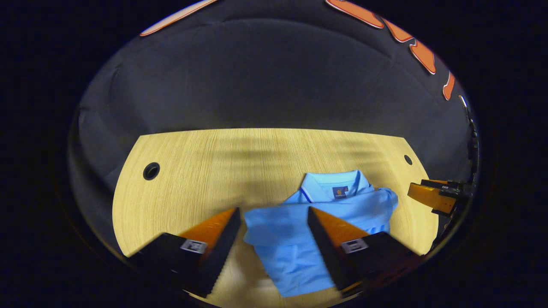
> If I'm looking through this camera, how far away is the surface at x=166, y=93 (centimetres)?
21.5
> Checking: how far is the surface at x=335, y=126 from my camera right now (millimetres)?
398
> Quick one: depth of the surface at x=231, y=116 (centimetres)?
33.0
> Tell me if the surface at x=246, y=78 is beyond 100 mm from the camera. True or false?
true
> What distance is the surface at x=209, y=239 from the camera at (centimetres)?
7.7
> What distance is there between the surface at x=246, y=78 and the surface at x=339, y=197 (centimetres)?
35.0
